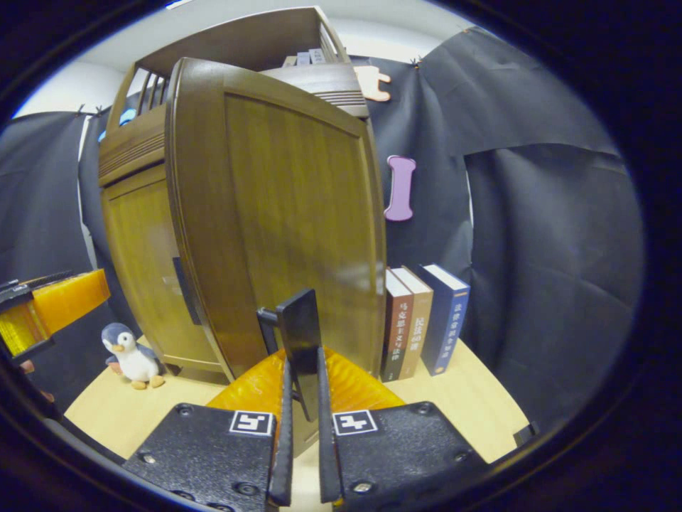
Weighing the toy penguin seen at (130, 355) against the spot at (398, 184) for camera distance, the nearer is the toy penguin seen at (130, 355).
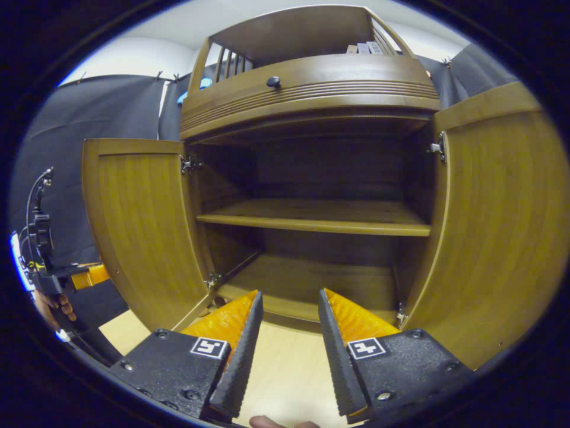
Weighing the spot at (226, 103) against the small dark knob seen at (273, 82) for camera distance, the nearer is the small dark knob seen at (273, 82).
